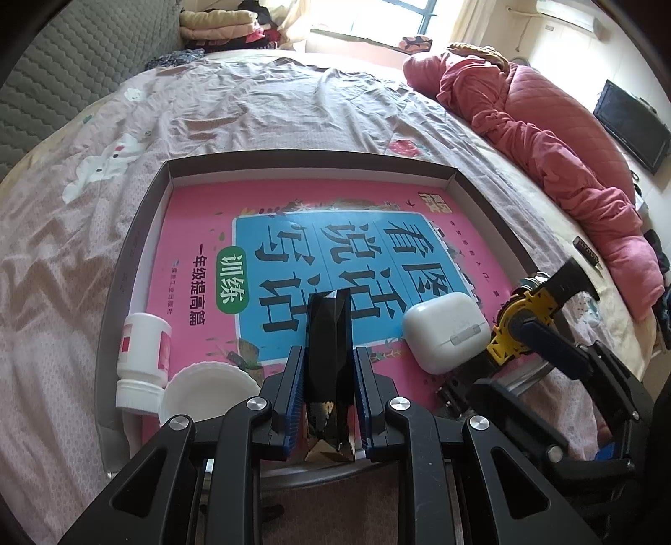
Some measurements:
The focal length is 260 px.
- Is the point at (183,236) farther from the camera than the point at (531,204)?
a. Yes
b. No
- b.
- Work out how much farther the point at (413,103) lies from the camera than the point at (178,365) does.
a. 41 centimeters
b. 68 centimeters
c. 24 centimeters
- a.
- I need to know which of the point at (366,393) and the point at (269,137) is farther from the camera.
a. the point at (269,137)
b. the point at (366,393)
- a.
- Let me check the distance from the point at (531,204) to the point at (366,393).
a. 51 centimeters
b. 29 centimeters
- a.
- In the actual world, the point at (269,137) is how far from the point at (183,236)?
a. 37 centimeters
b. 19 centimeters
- b.
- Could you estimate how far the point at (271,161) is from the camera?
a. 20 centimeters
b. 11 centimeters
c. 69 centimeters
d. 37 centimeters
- a.
